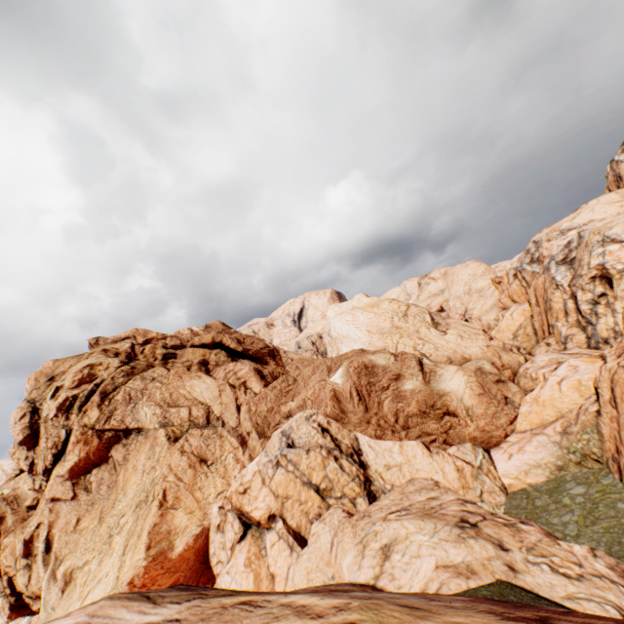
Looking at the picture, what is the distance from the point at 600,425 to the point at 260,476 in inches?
938

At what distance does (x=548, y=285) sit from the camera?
38781 mm

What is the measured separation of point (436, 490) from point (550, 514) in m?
17.9

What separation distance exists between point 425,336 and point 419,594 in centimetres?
3557

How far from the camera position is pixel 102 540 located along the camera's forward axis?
2417cm

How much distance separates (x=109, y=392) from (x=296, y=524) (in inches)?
882

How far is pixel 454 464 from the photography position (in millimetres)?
24234

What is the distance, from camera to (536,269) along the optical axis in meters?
50.2

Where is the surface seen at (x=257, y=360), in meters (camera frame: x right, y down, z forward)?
(-8.05, 7.18, 46.41)

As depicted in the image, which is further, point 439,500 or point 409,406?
point 409,406

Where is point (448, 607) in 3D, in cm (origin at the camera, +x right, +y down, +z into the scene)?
(88, 190, 200)

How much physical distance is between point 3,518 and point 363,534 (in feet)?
163

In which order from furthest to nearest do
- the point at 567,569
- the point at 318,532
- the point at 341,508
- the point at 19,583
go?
the point at 19,583 → the point at 341,508 → the point at 318,532 → the point at 567,569

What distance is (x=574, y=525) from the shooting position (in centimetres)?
1712

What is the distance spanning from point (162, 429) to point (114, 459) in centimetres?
484

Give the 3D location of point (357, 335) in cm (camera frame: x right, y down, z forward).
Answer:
(574, 302, 3947)

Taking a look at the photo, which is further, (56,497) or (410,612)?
(56,497)

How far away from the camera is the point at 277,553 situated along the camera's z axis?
2075cm

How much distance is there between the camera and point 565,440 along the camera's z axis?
21891 millimetres

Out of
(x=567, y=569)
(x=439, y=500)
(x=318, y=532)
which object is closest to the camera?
(x=567, y=569)

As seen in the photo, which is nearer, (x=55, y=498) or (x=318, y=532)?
(x=318, y=532)

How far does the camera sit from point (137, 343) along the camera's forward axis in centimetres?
3847

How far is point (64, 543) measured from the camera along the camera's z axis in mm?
24594
